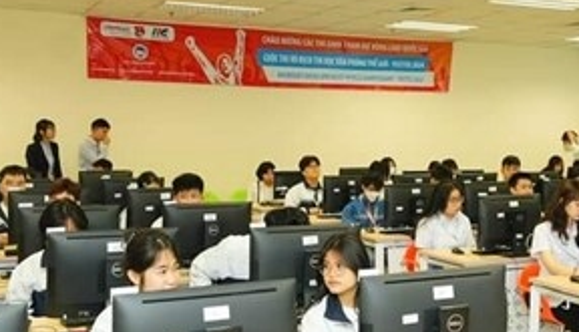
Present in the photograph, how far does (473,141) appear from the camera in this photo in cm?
1305

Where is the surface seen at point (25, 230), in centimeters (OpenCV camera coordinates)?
(-131, 33, 440)

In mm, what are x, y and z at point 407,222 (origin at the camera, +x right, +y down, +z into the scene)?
(955, 456, 6740)

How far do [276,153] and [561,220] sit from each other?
7.34 meters

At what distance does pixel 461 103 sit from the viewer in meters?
12.9

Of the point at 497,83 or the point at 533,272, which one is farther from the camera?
the point at 497,83

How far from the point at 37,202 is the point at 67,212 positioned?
1291 millimetres

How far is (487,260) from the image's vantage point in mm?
5128

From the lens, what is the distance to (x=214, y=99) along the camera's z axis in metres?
11.5

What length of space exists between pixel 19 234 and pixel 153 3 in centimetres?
542

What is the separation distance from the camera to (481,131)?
13111 mm

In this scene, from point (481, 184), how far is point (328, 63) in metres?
5.08

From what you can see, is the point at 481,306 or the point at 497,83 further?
the point at 497,83

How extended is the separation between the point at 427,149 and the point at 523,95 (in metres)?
2.00

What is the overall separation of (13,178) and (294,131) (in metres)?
5.25

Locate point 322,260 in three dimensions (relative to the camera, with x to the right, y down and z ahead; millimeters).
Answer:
(129, 361, 3206)

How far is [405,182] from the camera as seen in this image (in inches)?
306

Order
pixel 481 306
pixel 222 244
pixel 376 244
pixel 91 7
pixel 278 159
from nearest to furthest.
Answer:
pixel 481 306, pixel 222 244, pixel 376 244, pixel 91 7, pixel 278 159

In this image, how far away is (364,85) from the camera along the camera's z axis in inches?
484

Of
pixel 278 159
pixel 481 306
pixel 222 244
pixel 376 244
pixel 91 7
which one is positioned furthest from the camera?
pixel 278 159

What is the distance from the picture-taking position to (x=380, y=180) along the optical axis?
742cm

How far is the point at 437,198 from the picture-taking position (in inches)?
221
